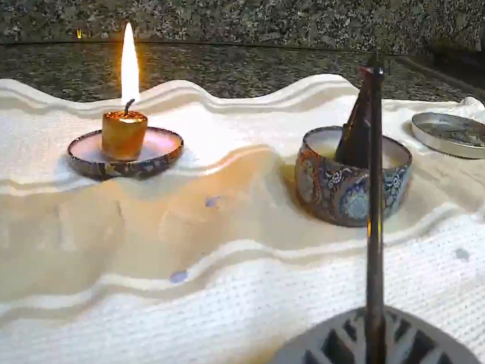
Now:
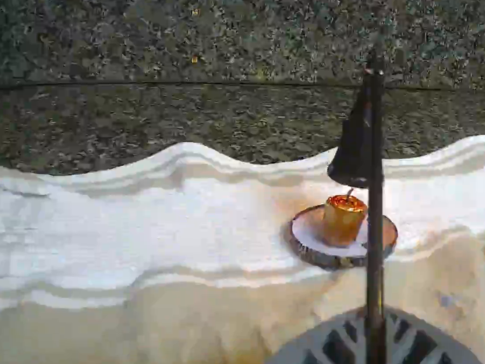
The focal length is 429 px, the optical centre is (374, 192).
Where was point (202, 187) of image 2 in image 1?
[7, 118]
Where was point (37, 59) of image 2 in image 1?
out of view
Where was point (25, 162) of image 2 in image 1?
out of view
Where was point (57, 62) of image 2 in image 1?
out of view
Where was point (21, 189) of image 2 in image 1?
out of view
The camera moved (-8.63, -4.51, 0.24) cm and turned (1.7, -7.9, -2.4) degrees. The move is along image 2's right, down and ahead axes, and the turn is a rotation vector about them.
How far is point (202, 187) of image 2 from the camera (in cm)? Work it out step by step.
In image 1: (7, 118)
Lens distortion: too large to triangulate
Depth ≈ 27.0 cm
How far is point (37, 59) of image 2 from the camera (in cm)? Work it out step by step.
In image 1: out of view, so can't triangulate
Depth ≈ 41.7 cm
